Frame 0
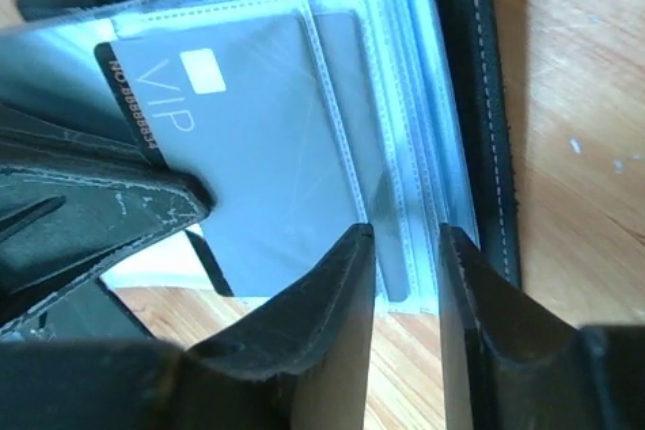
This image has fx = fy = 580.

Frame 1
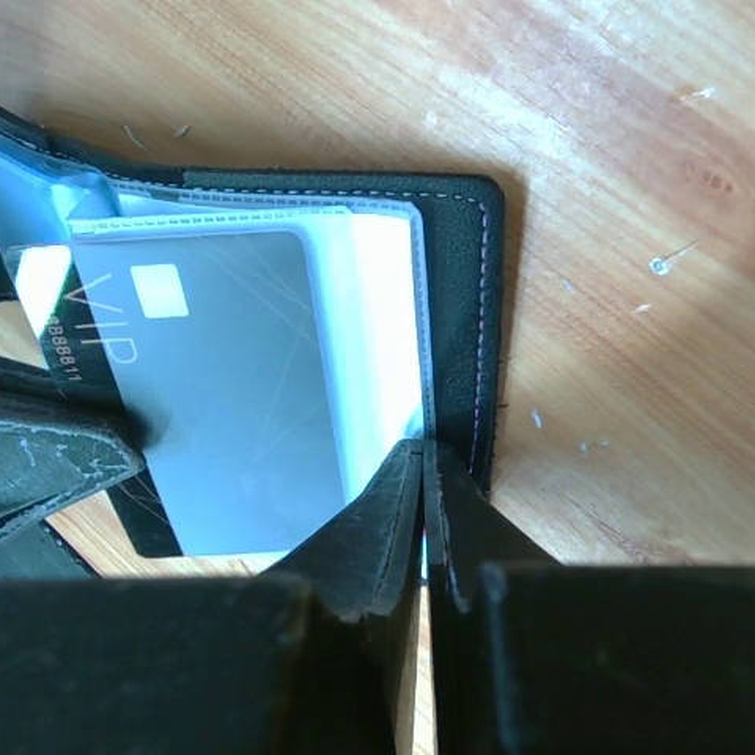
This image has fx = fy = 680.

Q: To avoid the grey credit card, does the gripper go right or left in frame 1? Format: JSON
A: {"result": "right"}
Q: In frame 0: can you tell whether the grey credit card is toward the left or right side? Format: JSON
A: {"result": "left"}
